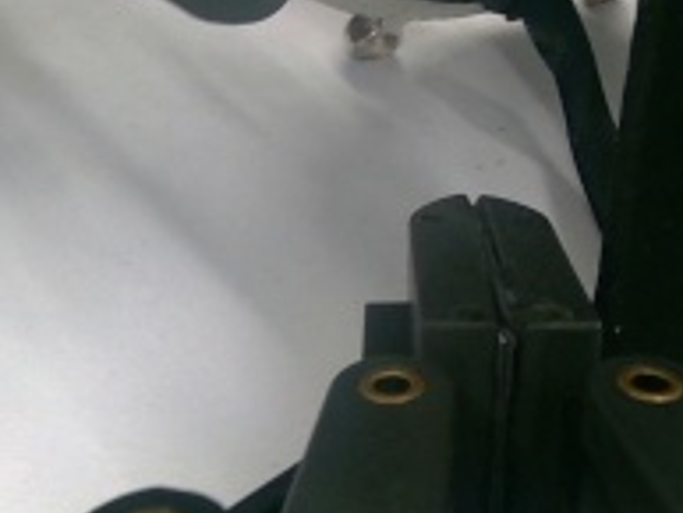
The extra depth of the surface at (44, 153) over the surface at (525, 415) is 8.3 cm.
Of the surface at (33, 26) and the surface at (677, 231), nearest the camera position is the surface at (677, 231).
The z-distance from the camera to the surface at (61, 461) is 12.6 cm.
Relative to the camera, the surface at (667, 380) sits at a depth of 6.8 cm.
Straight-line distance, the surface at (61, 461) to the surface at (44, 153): 6.4 cm.
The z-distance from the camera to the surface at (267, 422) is 12.7 cm.
